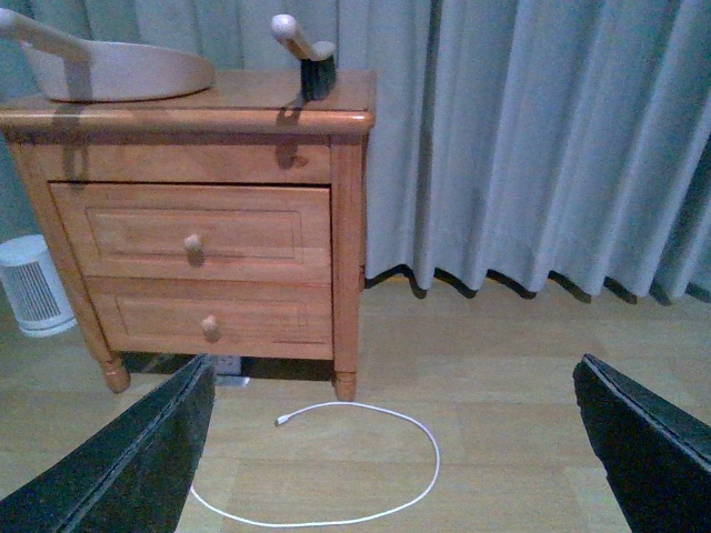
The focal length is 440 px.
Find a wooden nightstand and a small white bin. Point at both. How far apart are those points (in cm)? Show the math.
Wooden nightstand: pixel (201, 217), depth ~ 59.4 cm
Small white bin: pixel (42, 311), depth ~ 96.2 cm
Gap in the image plane ~ 50.7 cm
Depth gap = 96.2 - 59.4 = 36.8 cm
Total distance = sqrt(gap in the image plane**2 + depth gap**2) = sqrt(50.7**2 + 36.8**2) = 62.6 cm
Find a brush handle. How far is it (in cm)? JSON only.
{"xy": [64, 44], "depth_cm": 48.6}
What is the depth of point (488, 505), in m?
0.636
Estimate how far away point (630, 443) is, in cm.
8.3
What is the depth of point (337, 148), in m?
0.535
